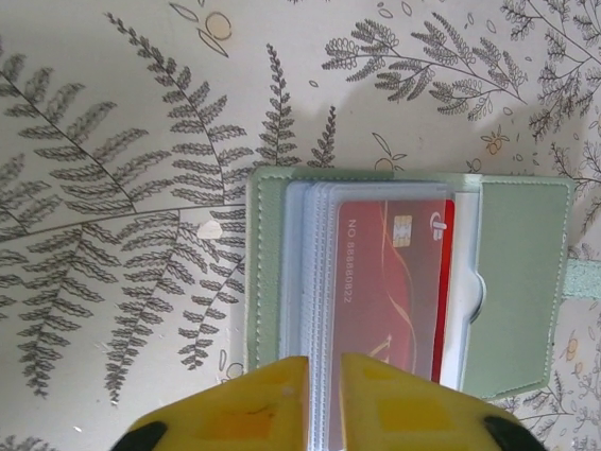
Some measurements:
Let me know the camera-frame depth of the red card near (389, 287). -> ~0.143 m
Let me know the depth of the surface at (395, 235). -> ~0.141 m
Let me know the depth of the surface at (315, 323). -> ~0.132 m
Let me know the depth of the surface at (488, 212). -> ~0.168 m
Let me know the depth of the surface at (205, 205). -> ~0.122 m
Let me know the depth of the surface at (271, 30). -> ~0.124 m
